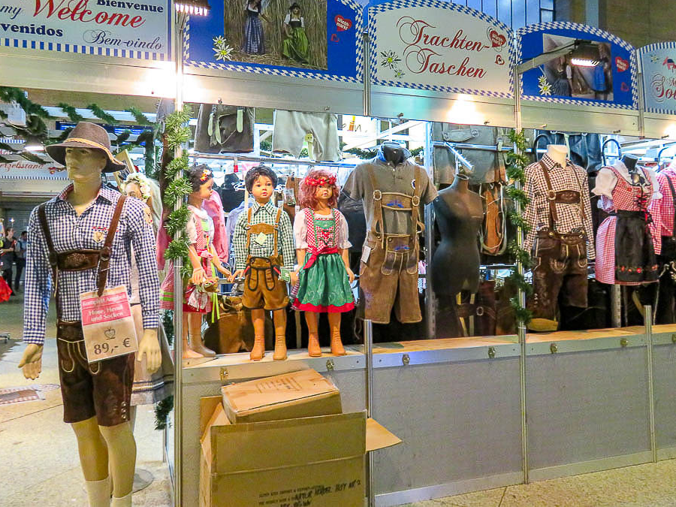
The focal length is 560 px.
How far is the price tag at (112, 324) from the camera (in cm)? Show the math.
Opposite edges: (105, 288), (117, 356)
Actual span ≈ 30.9 cm
Span in the image = √((117 − 105)² + (356 − 288)²) = 69 px
Distance from the camera = focal length × actual span ÷ span in the image = 560 × 30.9 ÷ 69 = 250.8 cm
